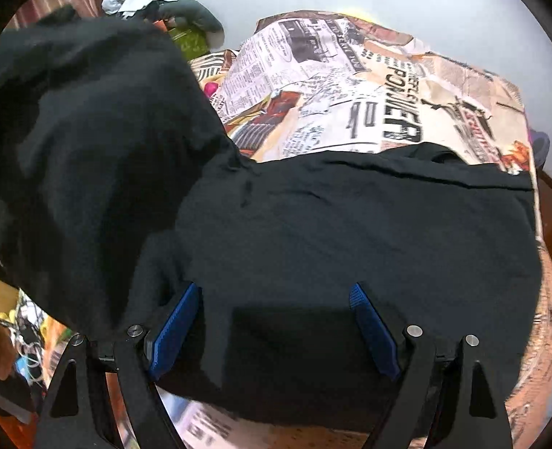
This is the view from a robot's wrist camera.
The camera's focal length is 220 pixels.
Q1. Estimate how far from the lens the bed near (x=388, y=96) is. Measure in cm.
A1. 22.6

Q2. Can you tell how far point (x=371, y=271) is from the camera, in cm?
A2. 12.2

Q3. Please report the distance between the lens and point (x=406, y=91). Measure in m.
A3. 0.316

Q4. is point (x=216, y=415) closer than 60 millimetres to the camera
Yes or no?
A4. no

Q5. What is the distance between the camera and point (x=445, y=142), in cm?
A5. 16.8

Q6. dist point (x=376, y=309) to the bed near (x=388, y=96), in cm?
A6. 26.7

